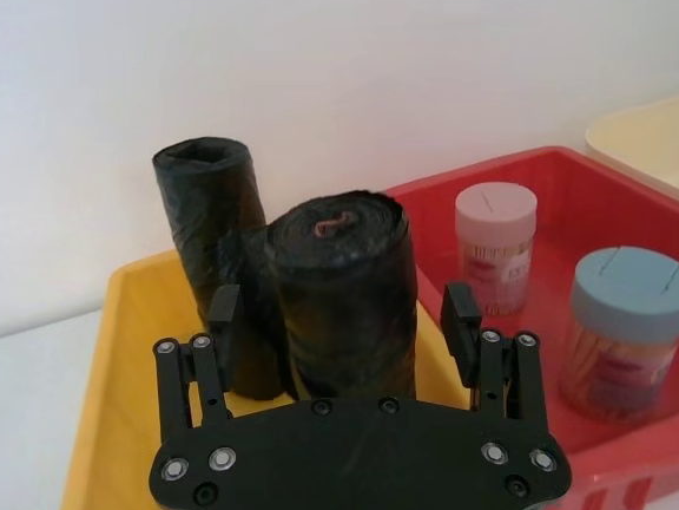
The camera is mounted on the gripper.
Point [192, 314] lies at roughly 14.8 inches from the camera.
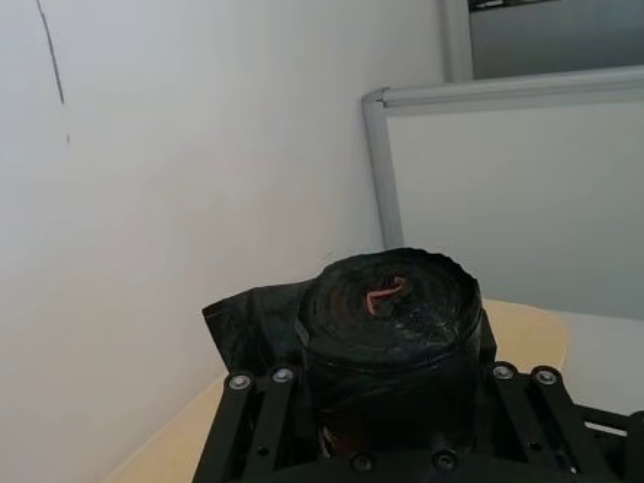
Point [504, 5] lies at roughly 35.7 inches from the camera.
